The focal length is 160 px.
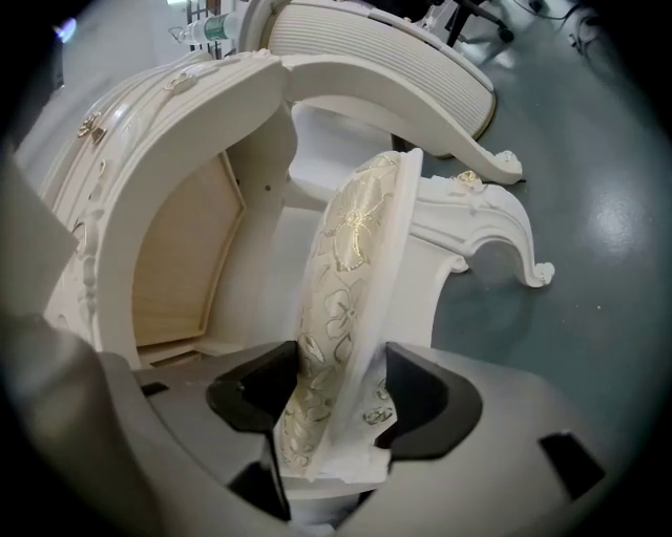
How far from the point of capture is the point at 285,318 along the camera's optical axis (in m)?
0.390

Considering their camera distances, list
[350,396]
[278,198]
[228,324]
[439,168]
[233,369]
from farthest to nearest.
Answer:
[439,168] → [278,198] → [228,324] → [350,396] → [233,369]

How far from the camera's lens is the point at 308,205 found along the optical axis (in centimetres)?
47.4

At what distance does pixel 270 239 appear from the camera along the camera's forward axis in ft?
1.307

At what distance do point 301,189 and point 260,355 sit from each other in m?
0.466

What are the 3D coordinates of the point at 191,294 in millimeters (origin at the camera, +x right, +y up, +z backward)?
(-263, -50, -223)

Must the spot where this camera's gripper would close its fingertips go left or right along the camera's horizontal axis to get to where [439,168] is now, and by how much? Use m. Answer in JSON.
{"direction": "right", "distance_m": 0.422}

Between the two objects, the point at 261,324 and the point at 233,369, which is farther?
the point at 261,324

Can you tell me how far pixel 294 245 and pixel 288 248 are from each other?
20 millimetres

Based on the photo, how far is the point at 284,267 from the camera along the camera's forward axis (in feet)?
1.390

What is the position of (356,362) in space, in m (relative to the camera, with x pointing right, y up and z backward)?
(0.009, -0.050, -0.075)

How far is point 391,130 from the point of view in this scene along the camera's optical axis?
493 mm

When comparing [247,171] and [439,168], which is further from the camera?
[439,168]

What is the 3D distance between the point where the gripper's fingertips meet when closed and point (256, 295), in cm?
32.2

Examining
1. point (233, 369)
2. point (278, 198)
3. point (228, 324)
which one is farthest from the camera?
point (278, 198)

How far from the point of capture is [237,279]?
33.7 cm

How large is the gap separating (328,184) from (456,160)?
1.629 feet

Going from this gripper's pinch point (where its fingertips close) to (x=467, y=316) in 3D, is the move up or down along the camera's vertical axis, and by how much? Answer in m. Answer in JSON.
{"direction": "down", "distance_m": 0.087}

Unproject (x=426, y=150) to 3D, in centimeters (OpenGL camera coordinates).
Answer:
(36.8, 48.7, -52.9)

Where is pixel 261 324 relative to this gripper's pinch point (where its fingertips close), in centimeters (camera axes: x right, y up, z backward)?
(-18.3, -9.1, -25.1)

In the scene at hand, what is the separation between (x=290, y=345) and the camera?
0.085 m

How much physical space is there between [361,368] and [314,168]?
629 mm

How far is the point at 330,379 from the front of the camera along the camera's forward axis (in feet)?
0.258

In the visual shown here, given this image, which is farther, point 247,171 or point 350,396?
point 247,171

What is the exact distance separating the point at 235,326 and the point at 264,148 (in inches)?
16.62

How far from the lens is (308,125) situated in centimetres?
57.1

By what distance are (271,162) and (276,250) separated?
0.234 metres
